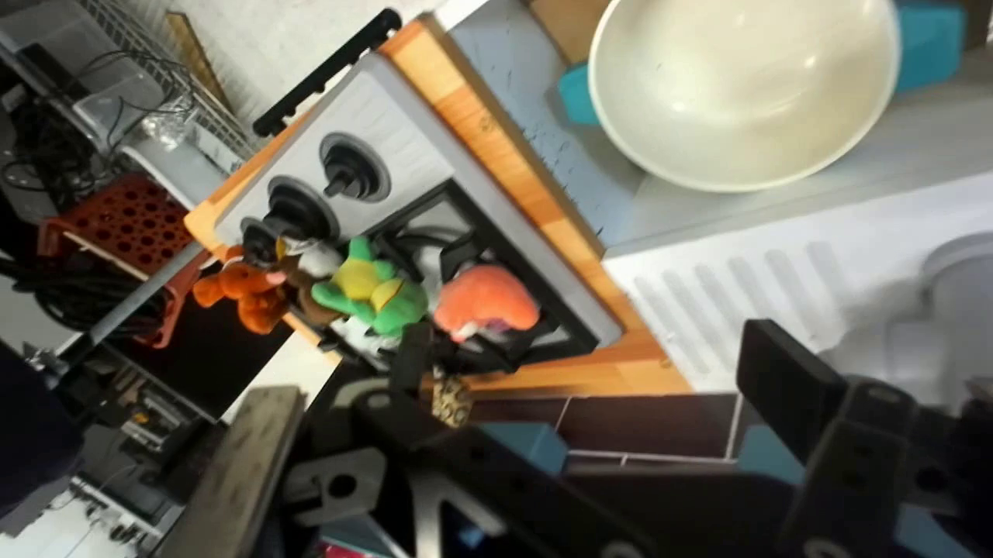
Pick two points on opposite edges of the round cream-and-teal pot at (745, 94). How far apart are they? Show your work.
Actual size ≈ 14.5 cm
Edges: (562, 96), (892, 96)
Size in pixels = 892 - 562 = 330 px
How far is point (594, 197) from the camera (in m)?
0.335
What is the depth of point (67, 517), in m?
3.377
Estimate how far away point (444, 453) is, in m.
0.091
